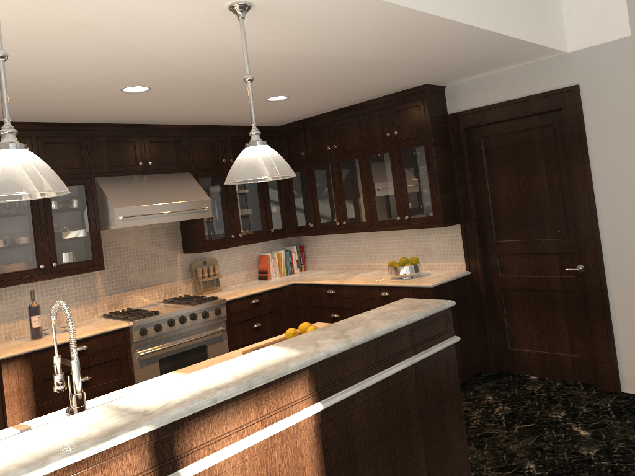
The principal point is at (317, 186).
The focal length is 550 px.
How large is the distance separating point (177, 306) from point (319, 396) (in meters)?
3.07

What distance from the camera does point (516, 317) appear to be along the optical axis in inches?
187

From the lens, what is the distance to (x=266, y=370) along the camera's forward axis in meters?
2.00

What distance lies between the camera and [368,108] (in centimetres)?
525

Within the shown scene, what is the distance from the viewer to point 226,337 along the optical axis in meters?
5.01

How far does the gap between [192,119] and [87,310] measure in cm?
193

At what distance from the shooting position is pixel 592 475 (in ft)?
9.91

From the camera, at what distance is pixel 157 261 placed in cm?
529

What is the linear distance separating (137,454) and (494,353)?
388 cm

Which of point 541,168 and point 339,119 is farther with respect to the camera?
point 339,119

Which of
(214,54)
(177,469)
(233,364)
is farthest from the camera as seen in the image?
(214,54)

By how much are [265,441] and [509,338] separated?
344 cm

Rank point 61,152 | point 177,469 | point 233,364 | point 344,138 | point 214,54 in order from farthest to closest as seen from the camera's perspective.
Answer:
1. point 344,138
2. point 61,152
3. point 214,54
4. point 233,364
5. point 177,469

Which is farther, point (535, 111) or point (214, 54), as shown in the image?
point (535, 111)

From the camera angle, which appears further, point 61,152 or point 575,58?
point 61,152

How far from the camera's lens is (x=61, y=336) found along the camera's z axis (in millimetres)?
4178

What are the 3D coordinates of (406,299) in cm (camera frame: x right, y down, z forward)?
(49, 62, 302)

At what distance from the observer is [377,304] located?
492 centimetres

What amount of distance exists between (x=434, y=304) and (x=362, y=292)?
227cm

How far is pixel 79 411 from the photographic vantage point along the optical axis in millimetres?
1918

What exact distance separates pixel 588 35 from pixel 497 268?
6.69ft

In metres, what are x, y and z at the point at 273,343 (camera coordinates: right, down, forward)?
(-0.24, 0.86, 3.02)

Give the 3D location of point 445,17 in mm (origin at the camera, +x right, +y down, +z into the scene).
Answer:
(695, -919, 2972)
